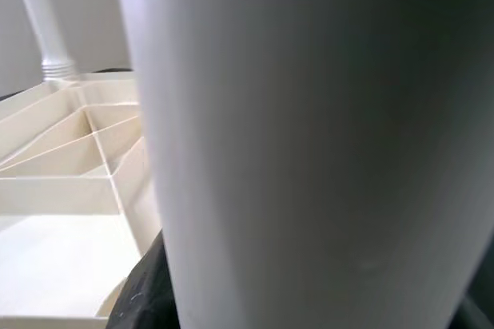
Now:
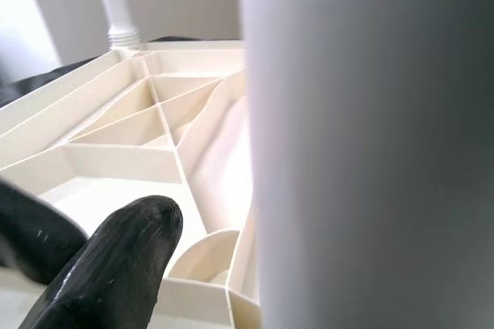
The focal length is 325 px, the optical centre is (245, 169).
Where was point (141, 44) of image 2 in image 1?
[78, 75]
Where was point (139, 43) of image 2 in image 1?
[76, 74]
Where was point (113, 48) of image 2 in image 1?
[46, 79]
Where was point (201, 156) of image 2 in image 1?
[142, 182]
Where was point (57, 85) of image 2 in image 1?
out of view
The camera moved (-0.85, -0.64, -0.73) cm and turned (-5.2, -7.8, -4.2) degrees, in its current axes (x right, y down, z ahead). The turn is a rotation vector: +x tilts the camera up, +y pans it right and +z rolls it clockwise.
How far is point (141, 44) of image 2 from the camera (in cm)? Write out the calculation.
Match in image 1: (78, 75)
Lens distortion: small
Corrected for the turn = (78, 75) rotated by (5.2, 7.8, 4.2) degrees = (134, 38)
Disparity in x = 134 - 141 = -7 px, too small to triangulate
Estimated depth ~ 48.2 cm
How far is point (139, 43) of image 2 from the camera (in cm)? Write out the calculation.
Match in image 1: (76, 74)
Lens distortion: small
Corrected for the turn = (76, 74) rotated by (5.2, 7.8, 4.2) degrees = (133, 37)
Disparity in x = 133 - 139 = -6 px, too small to triangulate
Estimated depth ~ 48.0 cm
